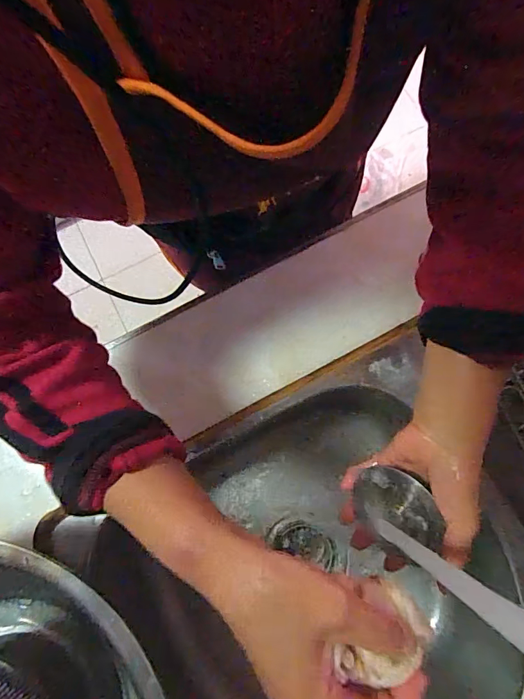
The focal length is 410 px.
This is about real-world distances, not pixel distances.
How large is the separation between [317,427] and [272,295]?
0.219m

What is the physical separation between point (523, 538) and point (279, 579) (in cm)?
32.5

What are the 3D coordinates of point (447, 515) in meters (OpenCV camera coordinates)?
(0.136, 0.122, 0.299)

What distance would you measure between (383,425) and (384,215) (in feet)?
0.845

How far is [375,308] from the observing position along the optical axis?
1.392ft

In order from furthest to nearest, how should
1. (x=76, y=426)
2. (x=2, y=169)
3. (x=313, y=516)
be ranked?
(x=313, y=516), (x=76, y=426), (x=2, y=169)

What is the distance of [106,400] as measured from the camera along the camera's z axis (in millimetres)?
257

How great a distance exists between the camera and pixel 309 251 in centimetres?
44.3

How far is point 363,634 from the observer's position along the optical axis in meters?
0.205

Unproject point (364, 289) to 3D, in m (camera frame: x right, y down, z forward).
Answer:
(0.108, -0.063, 0.428)

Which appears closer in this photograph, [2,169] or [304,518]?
[2,169]

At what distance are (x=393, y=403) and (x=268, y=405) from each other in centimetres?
19.2

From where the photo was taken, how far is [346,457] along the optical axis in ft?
1.760

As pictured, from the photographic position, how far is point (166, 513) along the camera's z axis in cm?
21.9

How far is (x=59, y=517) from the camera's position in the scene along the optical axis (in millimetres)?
402

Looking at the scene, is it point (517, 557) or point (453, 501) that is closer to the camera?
point (453, 501)

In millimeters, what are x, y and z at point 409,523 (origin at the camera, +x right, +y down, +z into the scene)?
(121, 143, 334)

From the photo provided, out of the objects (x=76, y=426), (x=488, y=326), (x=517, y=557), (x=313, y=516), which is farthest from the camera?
(x=313, y=516)

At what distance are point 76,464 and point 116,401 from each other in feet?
0.152

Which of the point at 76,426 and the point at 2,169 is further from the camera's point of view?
the point at 76,426

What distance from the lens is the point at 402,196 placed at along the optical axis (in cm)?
43.3

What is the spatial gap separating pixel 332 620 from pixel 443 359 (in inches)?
7.34

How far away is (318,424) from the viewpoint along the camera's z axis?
562 mm
